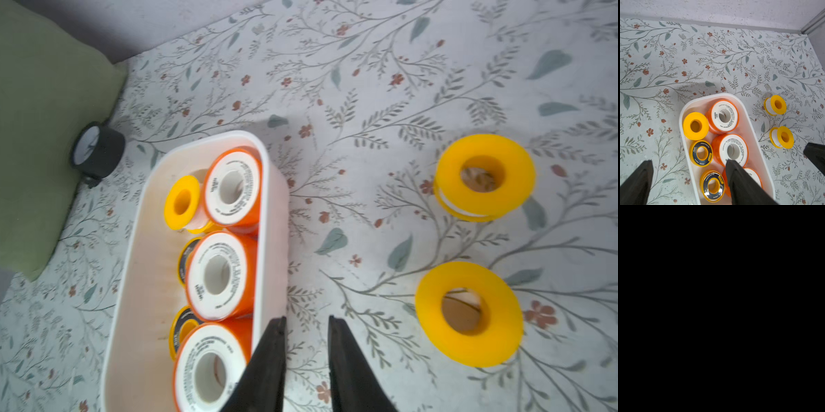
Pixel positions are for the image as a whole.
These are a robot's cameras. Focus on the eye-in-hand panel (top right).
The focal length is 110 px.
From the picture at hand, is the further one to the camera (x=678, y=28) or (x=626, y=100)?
(x=678, y=28)

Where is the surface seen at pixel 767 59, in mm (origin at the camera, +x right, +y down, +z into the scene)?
(161, -153, 493)

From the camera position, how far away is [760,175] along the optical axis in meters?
0.29

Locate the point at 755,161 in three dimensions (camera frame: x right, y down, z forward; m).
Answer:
(0.071, 0.129, 0.297)

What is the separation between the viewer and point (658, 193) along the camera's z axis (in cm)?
6.6

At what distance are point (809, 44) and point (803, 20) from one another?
0.11 m

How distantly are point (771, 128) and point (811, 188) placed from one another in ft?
0.63

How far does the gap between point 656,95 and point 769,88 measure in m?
0.38

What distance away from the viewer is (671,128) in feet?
0.88

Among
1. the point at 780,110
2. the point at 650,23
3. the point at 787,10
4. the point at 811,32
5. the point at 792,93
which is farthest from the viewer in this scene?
the point at 811,32

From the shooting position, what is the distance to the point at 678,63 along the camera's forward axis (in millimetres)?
317

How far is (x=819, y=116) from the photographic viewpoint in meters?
0.52

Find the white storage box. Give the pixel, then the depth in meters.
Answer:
(706, 98), 0.265 meters

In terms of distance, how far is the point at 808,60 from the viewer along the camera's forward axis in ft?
1.98

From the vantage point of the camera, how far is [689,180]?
0.26 meters

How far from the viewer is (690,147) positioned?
0.873 ft

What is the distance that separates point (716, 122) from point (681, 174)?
0.463 ft

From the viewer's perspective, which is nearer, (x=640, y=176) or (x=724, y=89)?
(x=640, y=176)
